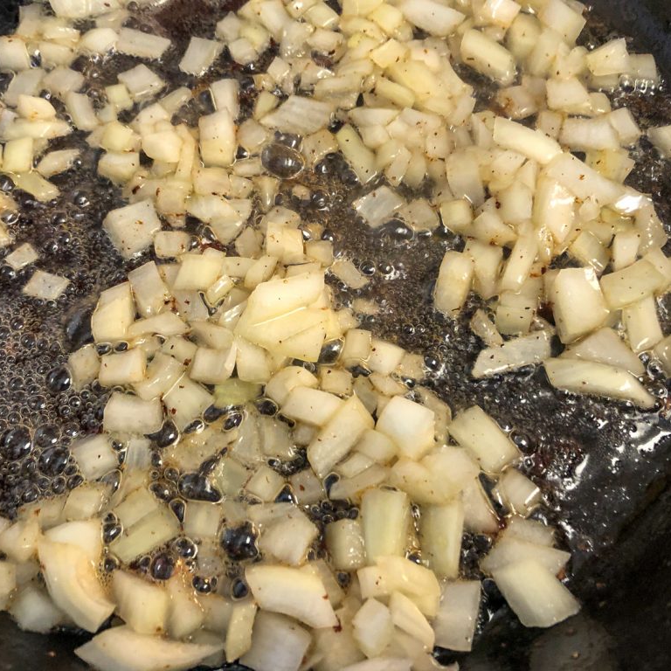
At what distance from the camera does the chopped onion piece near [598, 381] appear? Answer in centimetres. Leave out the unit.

21.7

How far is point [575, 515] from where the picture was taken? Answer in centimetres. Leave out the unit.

21.1

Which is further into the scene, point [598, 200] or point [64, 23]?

point [64, 23]

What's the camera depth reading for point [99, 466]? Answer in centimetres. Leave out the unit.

21.2

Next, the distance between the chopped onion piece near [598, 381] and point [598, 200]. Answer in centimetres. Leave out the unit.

4.7

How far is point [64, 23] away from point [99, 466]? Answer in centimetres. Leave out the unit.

13.2

